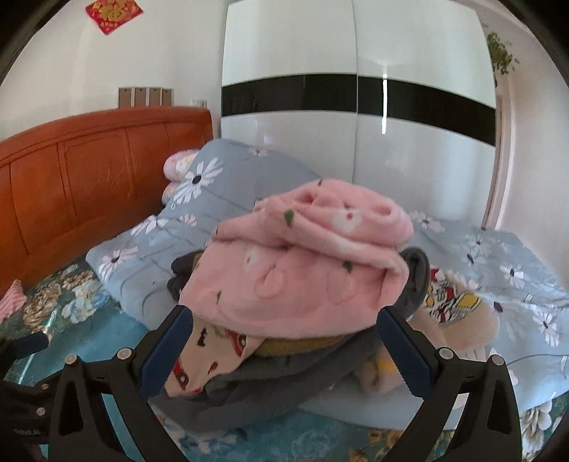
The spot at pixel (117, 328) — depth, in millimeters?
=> I'd estimate 367 millimeters.
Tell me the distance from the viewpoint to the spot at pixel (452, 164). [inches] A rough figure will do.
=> Looks like 40 inches.
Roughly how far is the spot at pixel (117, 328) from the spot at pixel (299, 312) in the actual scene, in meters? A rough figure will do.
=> They're about 0.45 meters apart.
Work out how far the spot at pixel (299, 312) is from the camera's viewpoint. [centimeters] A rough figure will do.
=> Depth: 20 centimeters.
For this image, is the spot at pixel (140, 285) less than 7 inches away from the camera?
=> no
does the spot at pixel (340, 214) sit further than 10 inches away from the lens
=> no
